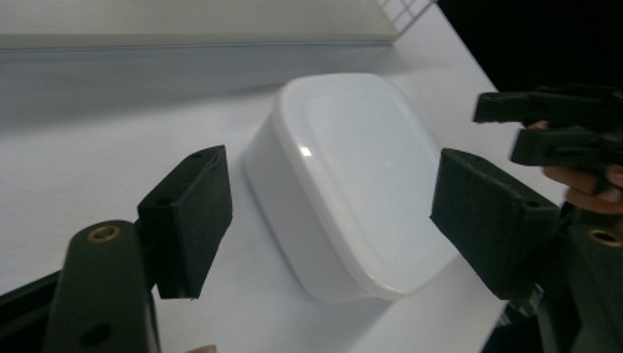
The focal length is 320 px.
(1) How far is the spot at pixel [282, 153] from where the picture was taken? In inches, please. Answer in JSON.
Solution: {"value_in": 6.3}
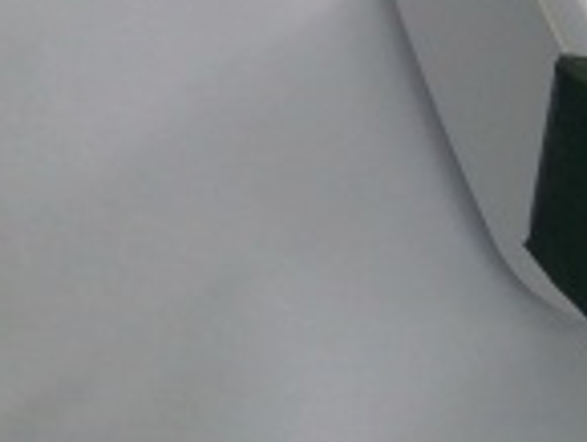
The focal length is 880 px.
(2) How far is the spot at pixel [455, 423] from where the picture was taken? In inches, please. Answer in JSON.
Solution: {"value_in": 7.3}
